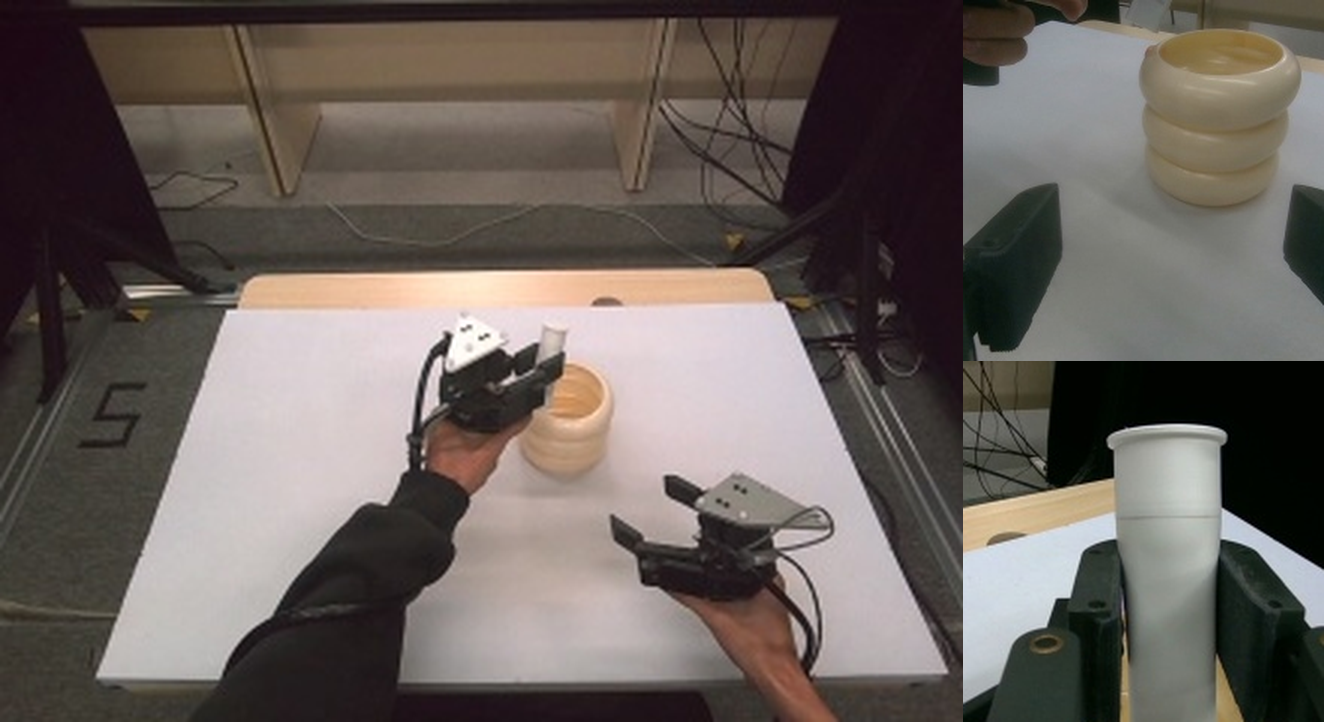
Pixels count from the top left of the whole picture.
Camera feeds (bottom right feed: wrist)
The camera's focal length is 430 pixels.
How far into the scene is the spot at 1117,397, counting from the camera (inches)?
51 in
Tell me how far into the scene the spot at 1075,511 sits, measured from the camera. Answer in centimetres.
49 cm
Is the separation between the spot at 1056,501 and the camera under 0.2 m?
no
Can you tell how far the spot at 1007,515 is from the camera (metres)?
0.45 m
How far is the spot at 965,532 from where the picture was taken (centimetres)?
41 cm
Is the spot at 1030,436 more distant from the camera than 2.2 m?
no
